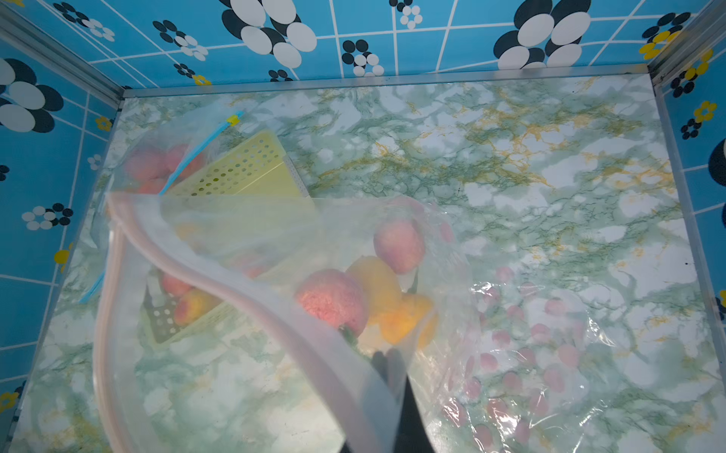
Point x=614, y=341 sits 36.7 cm from the camera.
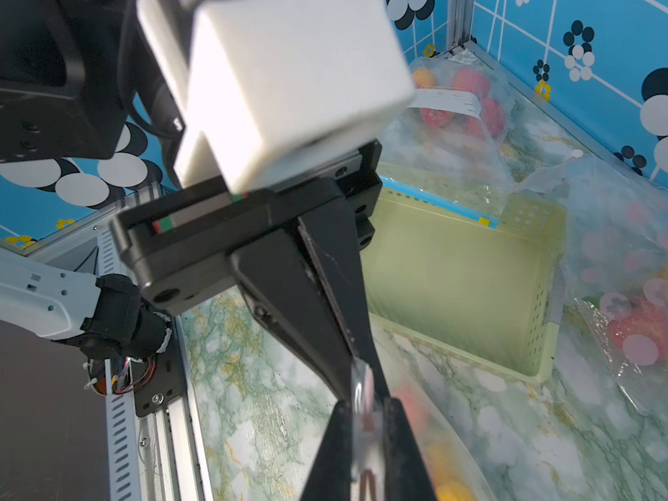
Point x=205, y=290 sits 13.0 cm from the camera.
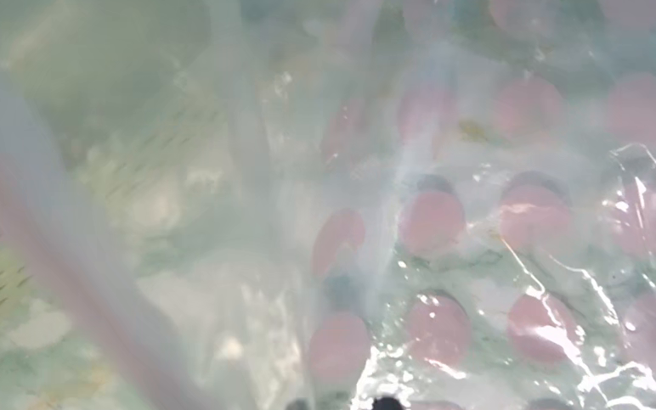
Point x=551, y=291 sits 23.6 cm from the camera.
